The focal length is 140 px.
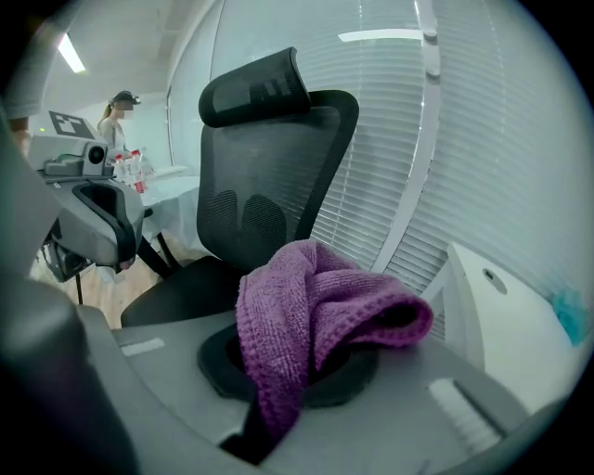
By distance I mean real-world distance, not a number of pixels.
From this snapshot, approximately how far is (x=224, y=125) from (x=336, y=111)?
0.35 m

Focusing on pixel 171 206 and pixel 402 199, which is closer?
pixel 402 199

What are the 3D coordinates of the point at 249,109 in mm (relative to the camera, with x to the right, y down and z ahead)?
(-117, -317, 282)

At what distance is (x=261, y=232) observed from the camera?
0.38m

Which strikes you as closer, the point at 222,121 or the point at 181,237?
the point at 222,121

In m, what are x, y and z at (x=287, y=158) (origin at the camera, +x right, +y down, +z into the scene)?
(-0.017, -0.172, 0.300)

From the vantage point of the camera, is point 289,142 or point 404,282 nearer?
point 289,142

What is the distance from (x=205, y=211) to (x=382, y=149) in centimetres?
57.9

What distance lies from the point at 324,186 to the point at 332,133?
4.31 inches

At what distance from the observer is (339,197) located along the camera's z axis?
1.307ft

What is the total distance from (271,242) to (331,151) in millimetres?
263

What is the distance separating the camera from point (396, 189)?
0.941 ft

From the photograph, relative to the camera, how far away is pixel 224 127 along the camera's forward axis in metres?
0.37

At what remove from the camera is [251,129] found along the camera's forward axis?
0.33 metres

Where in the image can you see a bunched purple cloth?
(316,307)

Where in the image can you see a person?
(116,121)

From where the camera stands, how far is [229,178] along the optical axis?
39.9cm

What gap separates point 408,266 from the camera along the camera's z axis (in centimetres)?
31.7

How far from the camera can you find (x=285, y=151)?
29.7 centimetres
